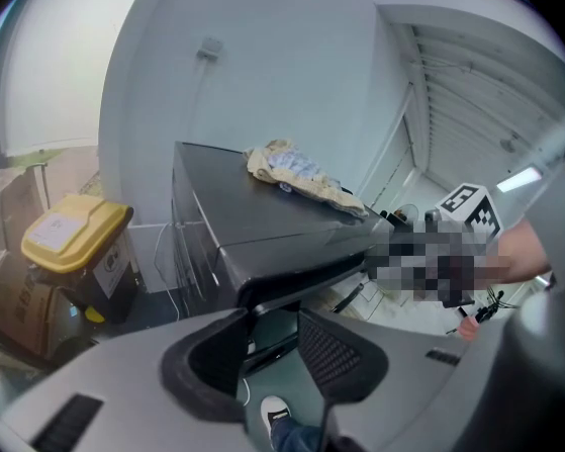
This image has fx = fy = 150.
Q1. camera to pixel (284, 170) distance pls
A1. approx. 0.285 metres

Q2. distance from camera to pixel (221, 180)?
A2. approx. 0.173 metres

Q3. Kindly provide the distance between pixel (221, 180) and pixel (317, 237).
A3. approx. 0.129 metres

